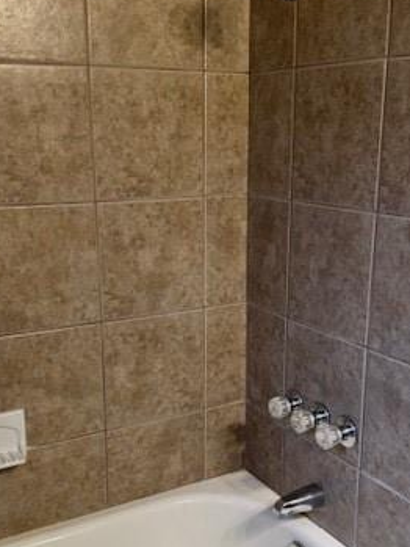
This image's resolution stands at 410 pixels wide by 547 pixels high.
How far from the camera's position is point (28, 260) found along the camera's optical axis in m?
1.55

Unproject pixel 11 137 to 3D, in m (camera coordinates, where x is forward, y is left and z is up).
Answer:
(1.49, 0.41, 0.29)

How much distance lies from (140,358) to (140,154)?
1.64 ft

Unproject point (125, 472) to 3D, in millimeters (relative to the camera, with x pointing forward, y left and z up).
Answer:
(1770, 208, -522)

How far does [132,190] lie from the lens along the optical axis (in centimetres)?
165

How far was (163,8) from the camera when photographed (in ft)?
5.32

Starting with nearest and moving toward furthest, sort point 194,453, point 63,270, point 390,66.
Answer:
point 390,66, point 63,270, point 194,453

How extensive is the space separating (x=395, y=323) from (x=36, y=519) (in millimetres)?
993

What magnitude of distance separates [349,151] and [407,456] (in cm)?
64

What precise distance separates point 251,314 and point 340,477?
503 mm

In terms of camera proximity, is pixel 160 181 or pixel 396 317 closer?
pixel 396 317

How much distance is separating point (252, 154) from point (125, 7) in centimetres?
46

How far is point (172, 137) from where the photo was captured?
168cm

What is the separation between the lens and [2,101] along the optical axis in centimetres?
147

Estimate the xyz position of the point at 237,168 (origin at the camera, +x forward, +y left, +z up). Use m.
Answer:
(1.80, -0.08, 0.27)

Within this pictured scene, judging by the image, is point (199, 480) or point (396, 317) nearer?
point (396, 317)

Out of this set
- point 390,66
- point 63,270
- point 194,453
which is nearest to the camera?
point 390,66

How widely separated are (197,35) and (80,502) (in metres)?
1.18

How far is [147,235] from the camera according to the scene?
169 cm

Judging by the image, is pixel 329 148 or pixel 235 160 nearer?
pixel 329 148

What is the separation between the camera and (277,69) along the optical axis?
166cm

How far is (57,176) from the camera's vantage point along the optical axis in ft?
5.08

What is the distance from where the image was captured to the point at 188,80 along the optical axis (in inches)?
66.3
